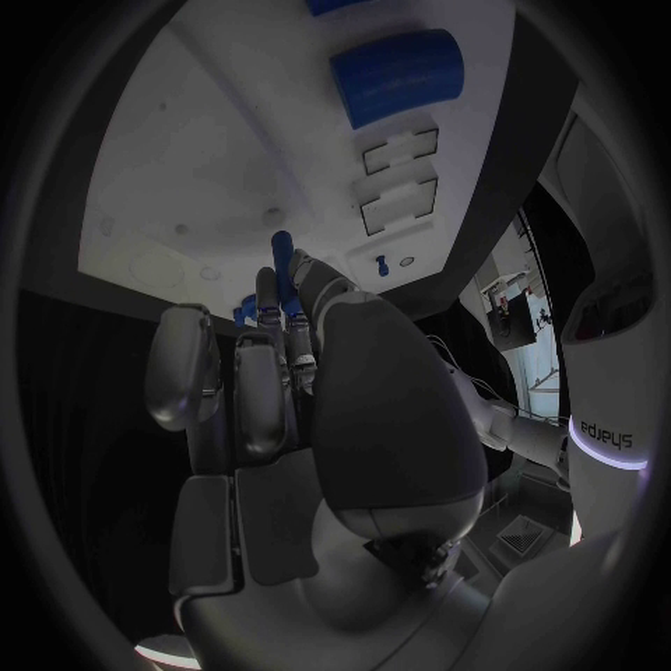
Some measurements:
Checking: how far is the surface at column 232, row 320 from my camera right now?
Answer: Roughly 31.6 centimeters from the viewpoint.
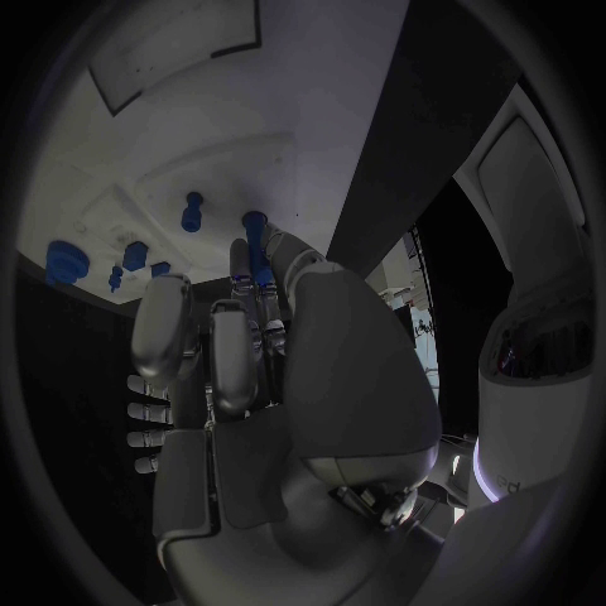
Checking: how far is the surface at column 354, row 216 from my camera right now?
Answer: Roughly 17.0 centimeters from the viewpoint.
